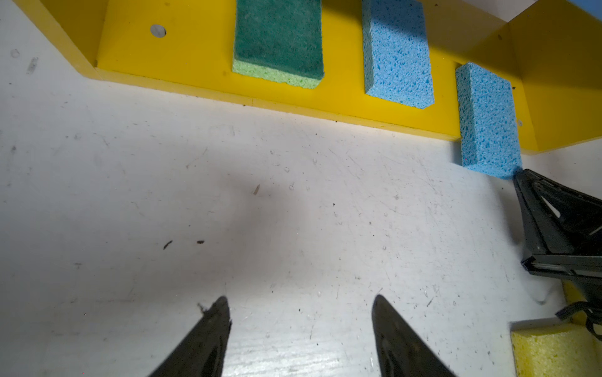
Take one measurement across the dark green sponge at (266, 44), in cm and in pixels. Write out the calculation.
Actual size ≈ 7.1 cm
Edges: (234, 44), (322, 44)
Size in pixels = 322 - 234 = 88 px
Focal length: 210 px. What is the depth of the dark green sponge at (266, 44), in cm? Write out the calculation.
Depth = focal length * actual size / size in pixels = 210 * 7.1 / 88 = 16.9 cm
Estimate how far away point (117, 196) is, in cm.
13.6
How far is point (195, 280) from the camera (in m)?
0.14
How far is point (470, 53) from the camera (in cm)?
27.7
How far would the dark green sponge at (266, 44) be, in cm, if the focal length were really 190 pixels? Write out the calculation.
Depth = focal length * actual size / size in pixels = 190 * 7.1 / 88 = 15.3 cm
